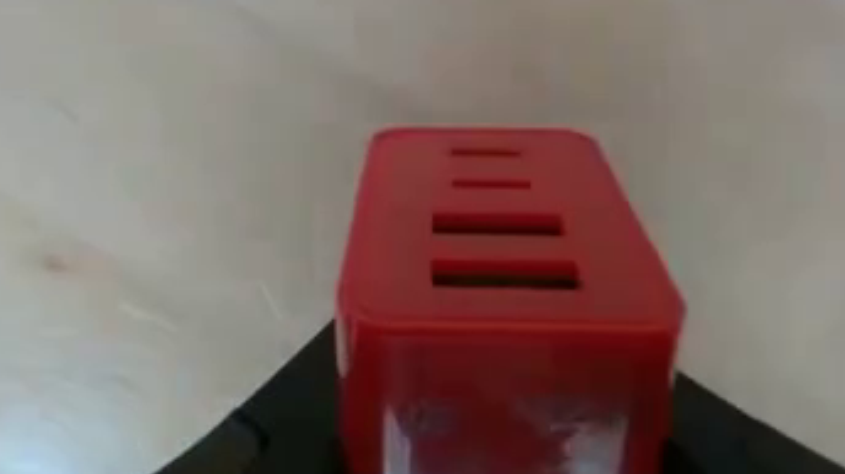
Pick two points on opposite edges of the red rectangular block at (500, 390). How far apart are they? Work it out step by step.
Actual span ≈ 2.8 cm
Edges: (340, 390), (669, 390)
Span in pixels = 669 - 340 = 329 px
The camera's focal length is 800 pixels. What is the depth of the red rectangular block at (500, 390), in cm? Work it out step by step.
Distance from the camera = focal length · actual span / span in pixels = 800 · 2.8 / 329 = 6.8 cm
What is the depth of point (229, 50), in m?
0.11
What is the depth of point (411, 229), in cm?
8.0
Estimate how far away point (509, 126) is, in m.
0.11
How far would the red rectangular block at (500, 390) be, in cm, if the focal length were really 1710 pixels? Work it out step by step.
Distance from the camera = focal length · actual span / span in pixels = 1710 · 2.8 / 329 = 14.6 cm
